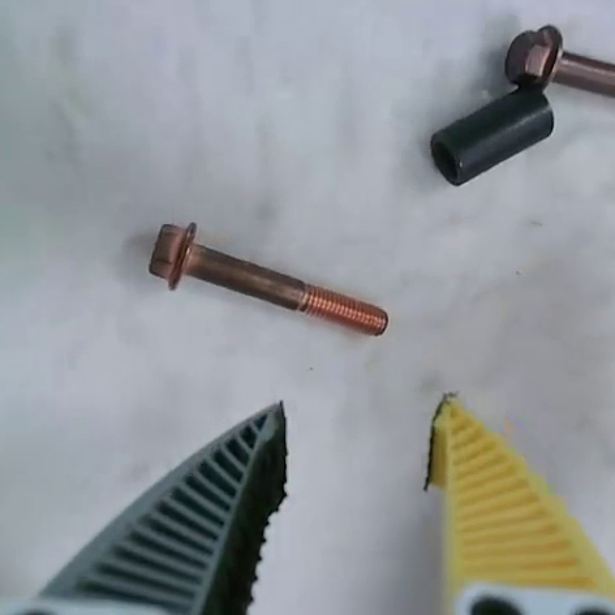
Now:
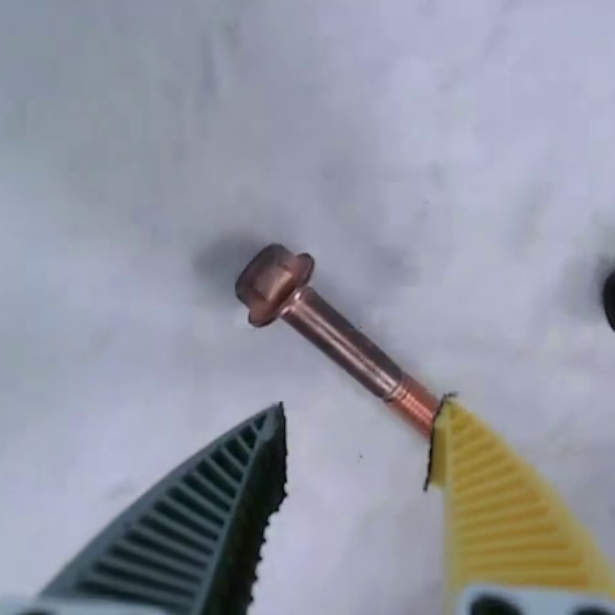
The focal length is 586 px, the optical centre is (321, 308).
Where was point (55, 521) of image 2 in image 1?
hidden
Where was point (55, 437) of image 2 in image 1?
[86, 460]
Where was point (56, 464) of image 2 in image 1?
[96, 483]
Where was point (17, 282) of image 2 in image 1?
[9, 346]
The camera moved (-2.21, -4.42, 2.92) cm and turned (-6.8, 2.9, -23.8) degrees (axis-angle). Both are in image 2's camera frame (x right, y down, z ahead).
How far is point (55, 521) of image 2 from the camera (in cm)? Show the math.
Same point in image 1: hidden, so can't triangulate
Estimated depth ≈ 16.7 cm
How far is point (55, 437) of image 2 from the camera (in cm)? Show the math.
Same point in image 1: (86, 460)
Lens distortion: small
With the camera's turn undone = (86, 460) rotated by (6.8, -2.9, 23.8) degrees = (27, 278)
Parallax in y = 278 − 437 = -159 px
Pixels from centre = 278 − 308 = -30 px
Depth = (focal length × move down − pixels from centre × move ahead) / parallax = (586 × (-4.42) − (-30) × 2.92) / (-159) = (-2590.12 − (-87.6)) / (-159) = -2502.52 / (-159) = 15.7 cm
